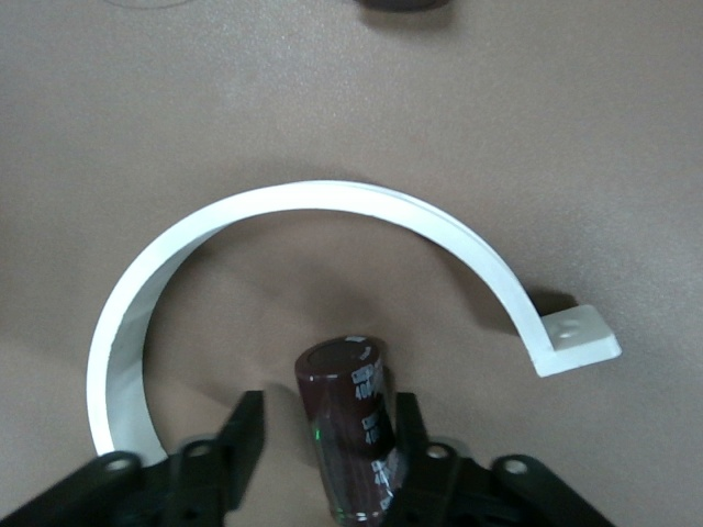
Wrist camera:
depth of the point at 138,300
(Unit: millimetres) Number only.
139

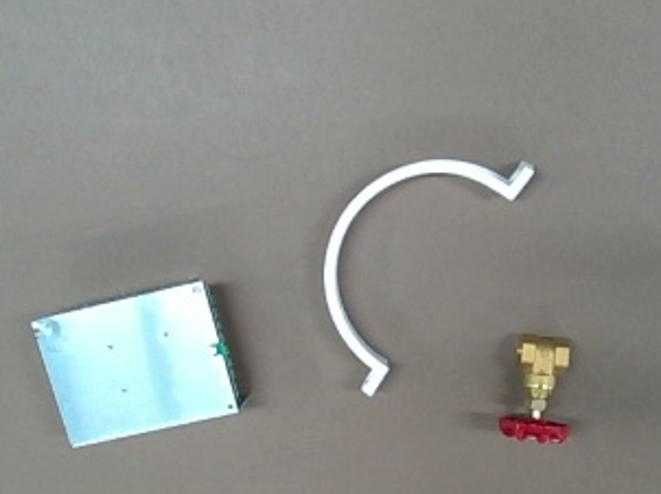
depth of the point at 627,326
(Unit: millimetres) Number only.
608

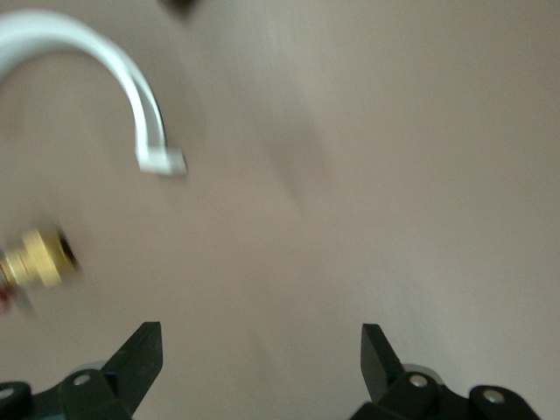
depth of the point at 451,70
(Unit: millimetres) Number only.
235

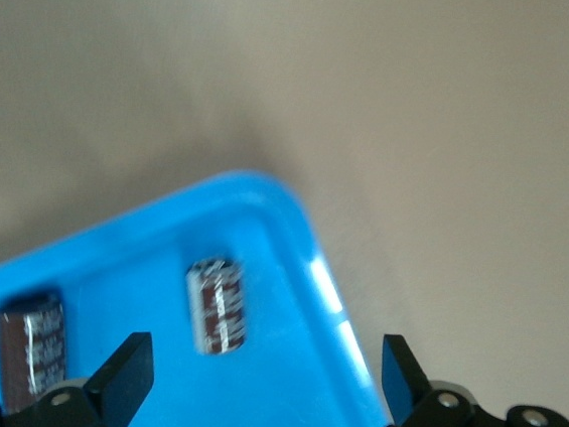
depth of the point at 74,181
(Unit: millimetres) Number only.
216

